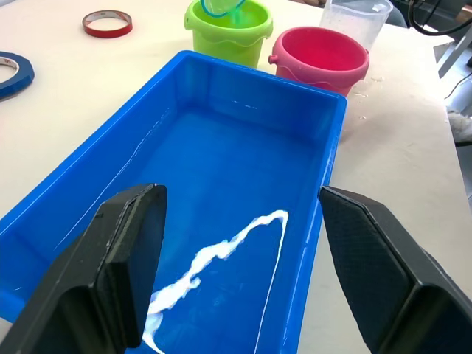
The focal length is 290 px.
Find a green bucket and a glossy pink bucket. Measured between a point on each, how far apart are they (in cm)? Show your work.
Green bucket: pixel (231, 37), depth ≈ 34.1 cm
Glossy pink bucket: pixel (318, 57), depth ≈ 39.4 cm
Gap in the image plane ≈ 11.9 cm
Depth gap = 39.4 − 34.1 = 5.3 cm
Total distance = √(gap in the image plane² + depth gap²) = √(11.9² + 5.3²) = 13.0 cm
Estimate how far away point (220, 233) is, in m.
0.24
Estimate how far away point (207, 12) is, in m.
0.37
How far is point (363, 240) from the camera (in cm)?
7.0
